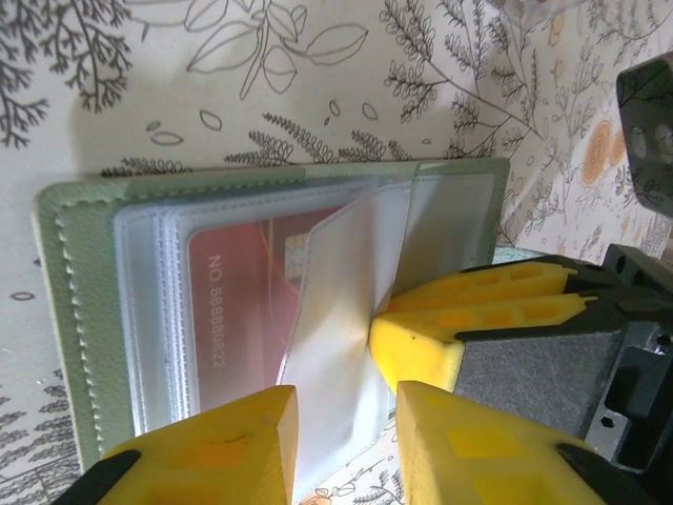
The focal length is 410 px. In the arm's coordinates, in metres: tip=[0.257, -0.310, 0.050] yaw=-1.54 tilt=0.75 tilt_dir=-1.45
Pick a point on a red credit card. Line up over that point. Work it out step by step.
Red credit card: pixel (246, 265)
Spot straight below the gripper: (290, 360)
Error right in the picture ≈ -0.010 m
Error up in the picture ≈ 0.031 m
Picture right, in the arm's axes = (cos(yaw), sin(yaw)) = (cos(-1.54), sin(-1.54)) = (0.031, -1.000)
Picture up, in the arm's axes = (-sin(yaw), cos(yaw)) = (1.000, 0.031)
Move = error right · picture right + error up · picture up = -0.010 · (0.031, -1.000) + 0.031 · (1.000, 0.031) = (0.031, 0.011) m
Goal = tip + move = (0.257, -0.310) + (0.031, 0.011) = (0.288, -0.299) m
Distance to move = √(0.031² + 0.011²) = 0.033 m
Already lined up (within 0.02 m)? 0.033 ≥ 0.02, so no
